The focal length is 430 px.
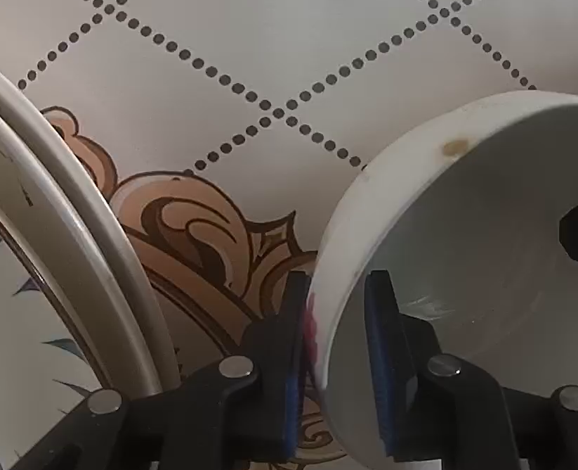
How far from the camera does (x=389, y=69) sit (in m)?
0.12

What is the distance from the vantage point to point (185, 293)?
0.15 m

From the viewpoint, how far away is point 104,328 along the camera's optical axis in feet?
0.34

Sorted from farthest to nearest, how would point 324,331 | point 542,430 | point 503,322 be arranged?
point 503,322 → point 324,331 → point 542,430

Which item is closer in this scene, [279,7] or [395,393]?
[395,393]

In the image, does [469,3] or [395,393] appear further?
[469,3]

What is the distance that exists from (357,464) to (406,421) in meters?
0.15

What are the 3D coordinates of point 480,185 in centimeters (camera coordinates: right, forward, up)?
(5.8, 12.0, 1.4)

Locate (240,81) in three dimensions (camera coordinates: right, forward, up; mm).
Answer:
(-15, 124, 46)

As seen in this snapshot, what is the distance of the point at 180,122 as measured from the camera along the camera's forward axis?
0.13m

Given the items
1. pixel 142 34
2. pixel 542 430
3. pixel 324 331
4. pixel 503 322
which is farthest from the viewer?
pixel 503 322

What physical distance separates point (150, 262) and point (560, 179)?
136 millimetres

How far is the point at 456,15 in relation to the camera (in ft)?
0.39

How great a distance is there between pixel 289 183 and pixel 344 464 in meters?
0.14

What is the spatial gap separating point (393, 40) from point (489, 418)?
0.11 meters

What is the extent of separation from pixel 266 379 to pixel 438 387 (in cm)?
3.2

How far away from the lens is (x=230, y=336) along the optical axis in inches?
6.14

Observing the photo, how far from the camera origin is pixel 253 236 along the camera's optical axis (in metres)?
0.14

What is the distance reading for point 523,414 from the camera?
64 mm

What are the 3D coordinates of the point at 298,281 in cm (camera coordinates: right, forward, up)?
(0.2, 10.5, -1.2)

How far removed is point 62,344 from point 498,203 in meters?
0.15

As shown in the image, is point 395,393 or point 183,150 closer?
point 395,393

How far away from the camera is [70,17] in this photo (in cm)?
11.1
